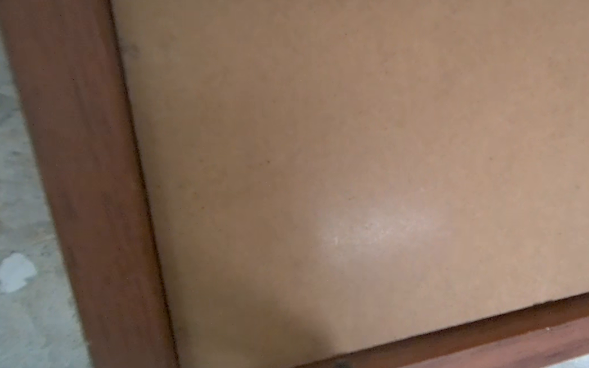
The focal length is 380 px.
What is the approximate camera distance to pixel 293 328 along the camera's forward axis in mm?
99

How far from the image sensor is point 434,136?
91 millimetres

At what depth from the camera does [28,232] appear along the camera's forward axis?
0.091m

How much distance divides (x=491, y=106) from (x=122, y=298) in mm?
95

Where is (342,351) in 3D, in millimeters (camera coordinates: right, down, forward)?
(14, 44, 104)

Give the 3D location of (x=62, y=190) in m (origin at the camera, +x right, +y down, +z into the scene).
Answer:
(-0.042, 0.001, 0.077)

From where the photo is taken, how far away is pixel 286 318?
3.88 inches

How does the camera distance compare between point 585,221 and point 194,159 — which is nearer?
point 194,159

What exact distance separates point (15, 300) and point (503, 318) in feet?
0.421

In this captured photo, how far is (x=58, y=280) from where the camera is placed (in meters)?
0.095

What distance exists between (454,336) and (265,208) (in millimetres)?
67

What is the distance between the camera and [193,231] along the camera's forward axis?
8.9 cm

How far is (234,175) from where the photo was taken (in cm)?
8.7

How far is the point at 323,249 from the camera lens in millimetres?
95

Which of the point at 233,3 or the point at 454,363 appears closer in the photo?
the point at 233,3

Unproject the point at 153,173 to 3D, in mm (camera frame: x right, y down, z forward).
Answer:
(-29, -2, 85)

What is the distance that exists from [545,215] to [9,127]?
0.133m

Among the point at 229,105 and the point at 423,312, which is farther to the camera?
the point at 423,312

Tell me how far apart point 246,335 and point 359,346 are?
0.103ft

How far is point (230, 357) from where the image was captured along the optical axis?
0.324ft

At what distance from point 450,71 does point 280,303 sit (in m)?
0.068
